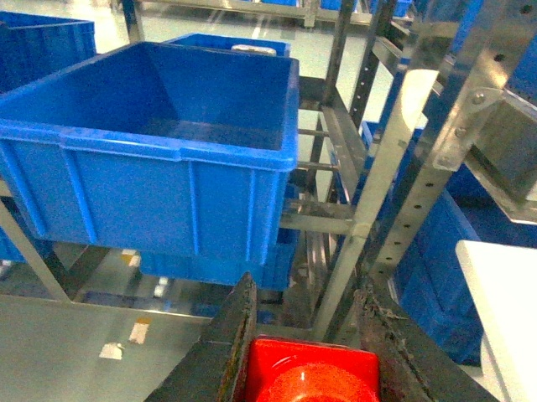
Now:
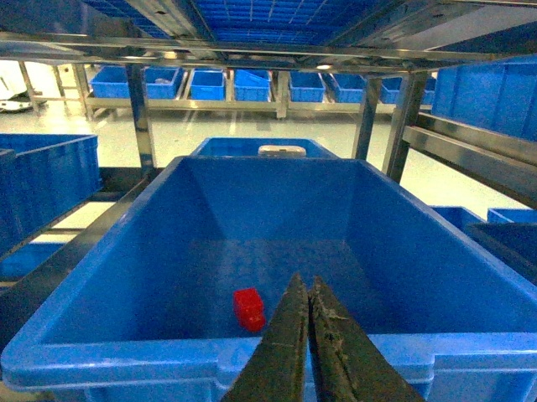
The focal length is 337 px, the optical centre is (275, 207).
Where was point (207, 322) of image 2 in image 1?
hidden
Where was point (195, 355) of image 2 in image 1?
[46, 127]
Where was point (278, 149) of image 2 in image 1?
[247, 48]
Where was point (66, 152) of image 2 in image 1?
[61, 33]
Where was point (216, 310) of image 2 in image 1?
hidden
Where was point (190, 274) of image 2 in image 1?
hidden
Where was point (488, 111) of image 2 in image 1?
hidden
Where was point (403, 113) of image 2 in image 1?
[374, 22]
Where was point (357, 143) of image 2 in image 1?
[331, 51]
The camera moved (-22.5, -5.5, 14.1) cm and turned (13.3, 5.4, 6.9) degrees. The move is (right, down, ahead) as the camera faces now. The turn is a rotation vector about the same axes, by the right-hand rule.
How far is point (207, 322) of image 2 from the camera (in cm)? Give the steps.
In image 1: hidden, so can't triangulate
Depth by eye ≈ 46.1 cm
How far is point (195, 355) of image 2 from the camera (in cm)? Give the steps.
In image 1: (46, 127)
Lens distortion: small
Without the rotation = (46, 127) rotated by (-13.3, -5.4, -6.9) degrees = (-2, 235)
Parallax in x = -2 − 195 = -197 px
Pixels from centre = -2 − 275 = -277 px
Depth = (focal length × move right − pixels from centre × move ahead) ÷ parallax = (337 × (-22.5) − (-277) × 14.1) ÷ (-197) = (-7582.5 − (-3905.7)) ÷ (-197) = -3676.8 ÷ (-197) = 18.7 cm
